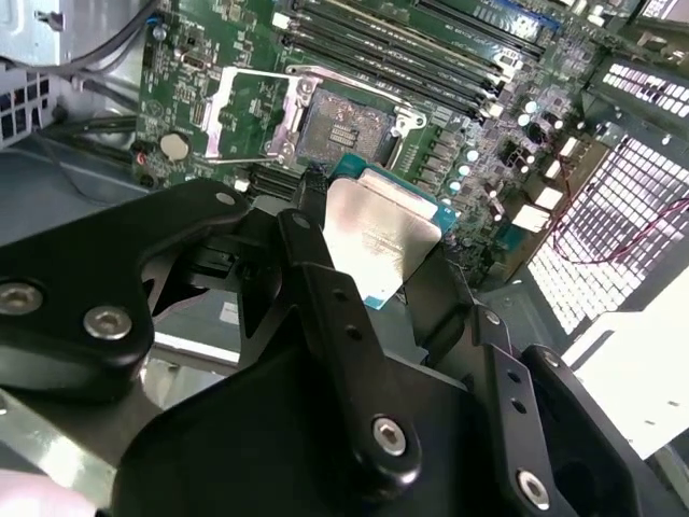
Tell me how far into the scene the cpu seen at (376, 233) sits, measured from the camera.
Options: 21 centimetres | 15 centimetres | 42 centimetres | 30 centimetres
15 centimetres
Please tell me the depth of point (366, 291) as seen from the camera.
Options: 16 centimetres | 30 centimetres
16 centimetres
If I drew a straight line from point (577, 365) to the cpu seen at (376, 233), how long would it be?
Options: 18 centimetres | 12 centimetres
18 centimetres
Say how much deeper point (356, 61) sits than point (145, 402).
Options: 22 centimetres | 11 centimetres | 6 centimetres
22 centimetres
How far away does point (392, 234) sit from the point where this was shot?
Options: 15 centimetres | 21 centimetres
15 centimetres
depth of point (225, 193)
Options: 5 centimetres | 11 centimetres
11 centimetres
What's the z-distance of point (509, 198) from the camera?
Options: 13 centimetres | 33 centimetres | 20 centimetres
33 centimetres
